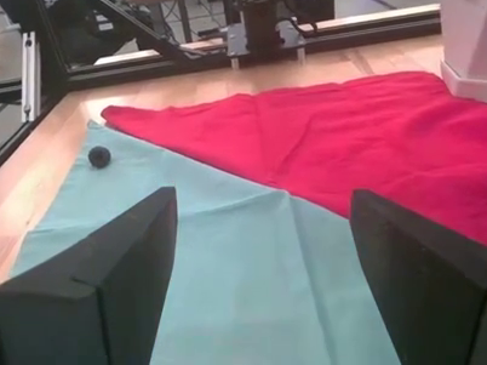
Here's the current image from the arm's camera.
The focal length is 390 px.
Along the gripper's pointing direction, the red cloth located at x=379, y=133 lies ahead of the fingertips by 0.275 meters.
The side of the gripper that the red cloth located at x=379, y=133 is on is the right.
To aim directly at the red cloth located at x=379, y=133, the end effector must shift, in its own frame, down.
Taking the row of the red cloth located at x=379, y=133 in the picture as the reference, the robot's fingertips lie below it.
